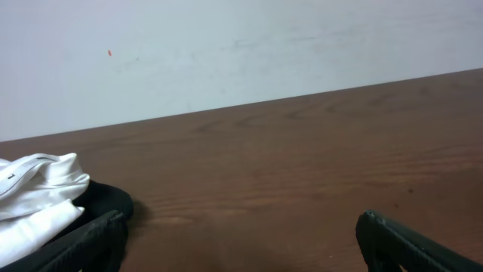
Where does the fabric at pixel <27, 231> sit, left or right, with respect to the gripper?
left
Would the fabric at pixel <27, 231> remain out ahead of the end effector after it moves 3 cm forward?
Yes.
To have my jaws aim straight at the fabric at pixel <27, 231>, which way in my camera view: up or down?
down
